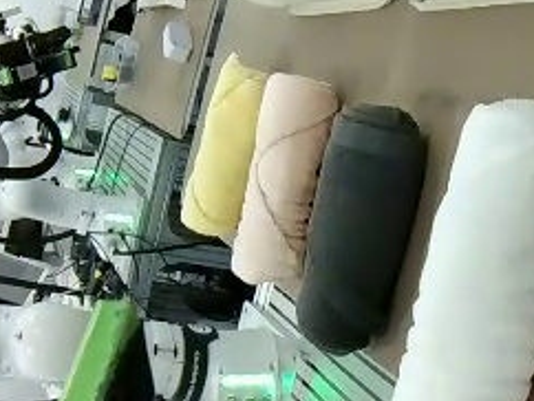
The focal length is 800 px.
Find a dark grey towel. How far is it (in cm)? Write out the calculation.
Position in the image: (376, 153)
Endpoints: (335, 351), (386, 107)
Apparent size = √((386 − 335)² + (351 − 107)²) = 249 px
Actual size ≈ 20.7 cm
Depth = focal length × actual size / apparent size = 800 × 20.7 / 249 = 66.5 cm
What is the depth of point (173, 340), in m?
1.063
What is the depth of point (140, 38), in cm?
270.5
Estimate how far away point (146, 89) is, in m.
2.436
